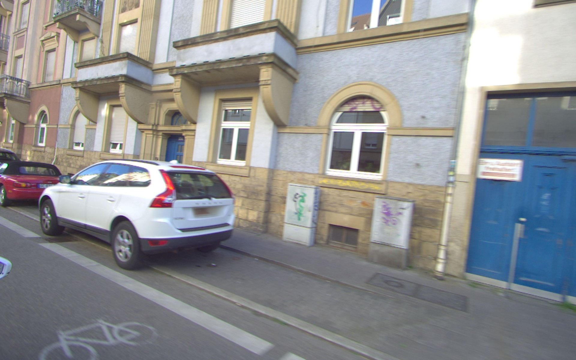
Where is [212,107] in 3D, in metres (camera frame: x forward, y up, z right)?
(9.30, 2.43, -2.40)

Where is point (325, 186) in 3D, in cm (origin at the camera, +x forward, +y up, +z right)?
(741, 3, 91)

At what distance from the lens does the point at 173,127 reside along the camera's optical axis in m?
10.6

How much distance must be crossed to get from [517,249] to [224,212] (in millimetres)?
5481

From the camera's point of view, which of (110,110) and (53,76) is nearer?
(110,110)

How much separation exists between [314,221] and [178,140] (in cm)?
677

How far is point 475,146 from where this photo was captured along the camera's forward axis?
19.2ft

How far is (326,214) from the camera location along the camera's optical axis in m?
7.33

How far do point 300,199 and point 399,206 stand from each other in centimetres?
233

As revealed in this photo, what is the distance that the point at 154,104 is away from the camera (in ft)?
36.8

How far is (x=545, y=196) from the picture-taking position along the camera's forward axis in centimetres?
546

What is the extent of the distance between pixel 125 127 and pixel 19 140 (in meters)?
11.3

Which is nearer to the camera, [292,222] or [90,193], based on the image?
[90,193]

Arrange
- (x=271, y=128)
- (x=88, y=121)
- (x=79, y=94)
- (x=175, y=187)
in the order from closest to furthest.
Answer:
(x=175, y=187) → (x=271, y=128) → (x=79, y=94) → (x=88, y=121)

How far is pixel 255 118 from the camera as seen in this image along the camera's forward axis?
8.40 meters

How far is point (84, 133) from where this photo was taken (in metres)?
14.4

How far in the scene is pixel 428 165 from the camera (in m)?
6.26

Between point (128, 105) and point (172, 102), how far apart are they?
1.49 meters

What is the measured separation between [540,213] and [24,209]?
40.1 feet

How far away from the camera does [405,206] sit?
607 cm

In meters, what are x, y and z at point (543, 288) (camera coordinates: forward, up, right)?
(5.37, -1.75, 4.61)

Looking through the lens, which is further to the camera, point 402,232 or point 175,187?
point 402,232

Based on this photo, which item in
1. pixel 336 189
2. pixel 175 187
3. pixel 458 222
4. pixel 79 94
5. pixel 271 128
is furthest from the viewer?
pixel 79 94
